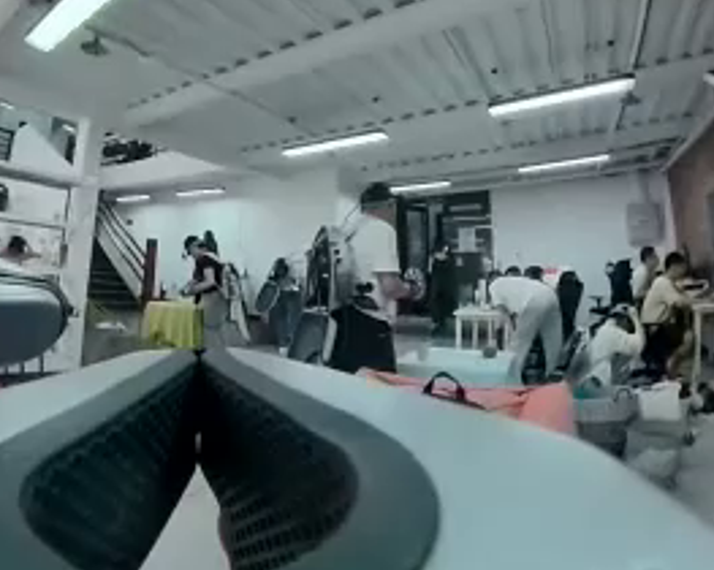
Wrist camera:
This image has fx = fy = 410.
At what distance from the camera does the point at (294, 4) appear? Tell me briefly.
2.29 m.
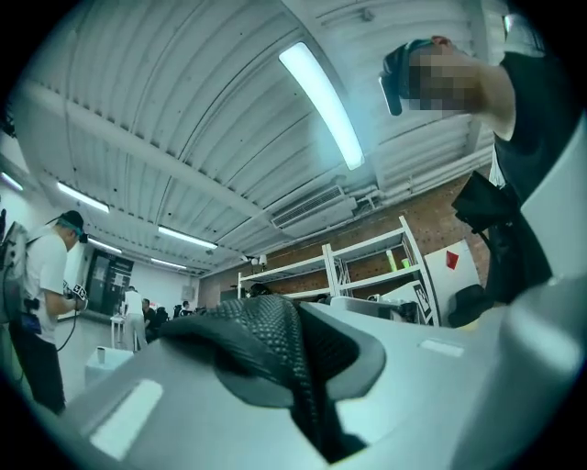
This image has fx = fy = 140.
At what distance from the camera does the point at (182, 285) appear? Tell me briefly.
4.63 m.
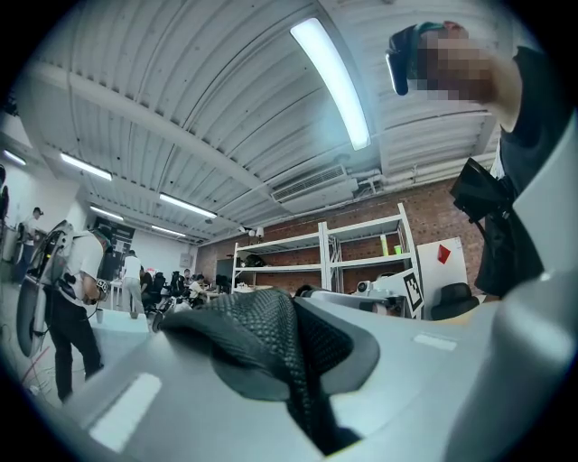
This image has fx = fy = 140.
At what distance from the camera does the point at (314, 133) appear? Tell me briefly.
1.47 m.
